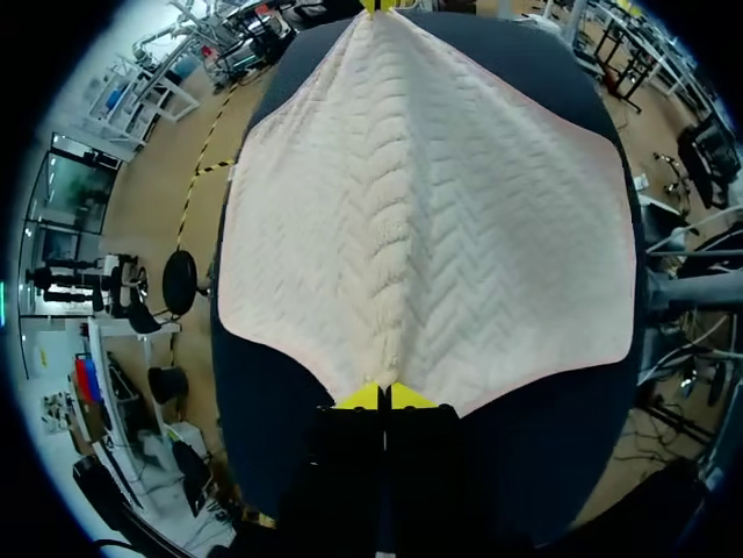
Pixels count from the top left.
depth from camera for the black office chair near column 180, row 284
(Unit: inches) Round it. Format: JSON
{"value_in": 34}
